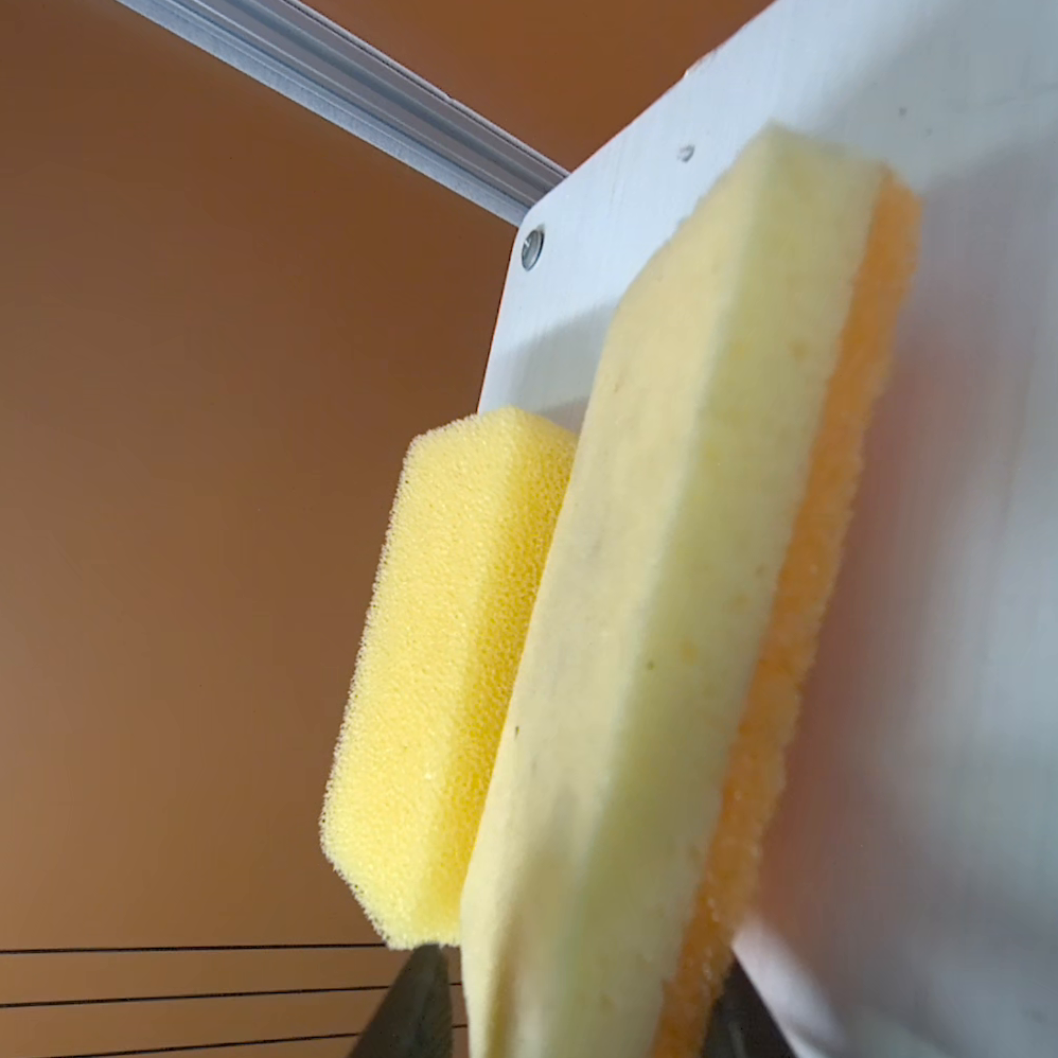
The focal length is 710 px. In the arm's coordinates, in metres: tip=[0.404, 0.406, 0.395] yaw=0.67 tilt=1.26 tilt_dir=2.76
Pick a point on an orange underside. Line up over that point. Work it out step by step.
Orange underside: pixel (751, 794)
Going straight down, the gripper lands at: (560, 976)
Gap right in the image ≈ 0.035 m
Gap up in the image ≈ 0.015 m
Image right, in the arm's axes = (cos(yaw), sin(yaw)) = (cos(0.67), sin(0.67)) = (0.784, 0.621)
Image up, in the arm's axes = (-sin(yaw), cos(yaw)) = (-0.621, 0.784)
Move = gap right × image right + gap up × image up = 0.035 × (0.784, 0.621) + 0.015 × (-0.621, 0.784) = (0.018, 0.033) m
New position = tip + move = (0.404, 0.406) + (0.018, 0.033) = (0.422, 0.439) m
Length of the move = √(0.018² + 0.033²) = 0.038 m
Lined up to begin with (within 0.02 m)? 0.038 ≥ 0.02, so no
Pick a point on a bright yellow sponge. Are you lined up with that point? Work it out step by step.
Bright yellow sponge: pixel (489, 468)
Going straight down, the gripper lands at: (560, 976)
Gap right in the image ≈ -0.030 m
Gap up in the image ≈ 0.097 m
Image right, in the arm's axes = (cos(yaw), sin(yaw)) = (cos(0.67), sin(0.67)) = (0.784, 0.621)
Image up, in the arm's axes = (-sin(yaw), cos(yaw)) = (-0.621, 0.784)
Move = gap right × image right + gap up × image up = -0.030 × (0.784, 0.621) + 0.097 × (-0.621, 0.784) = (-0.084, 0.057) m
New position = tip + move = (0.404, 0.406) + (-0.084, 0.057) = (0.320, 0.463) m
Length of the move = √((-0.084)² + 0.057²) = 0.102 m
Lined up (within 0.02 m)? 0.102 ≥ 0.02, so no
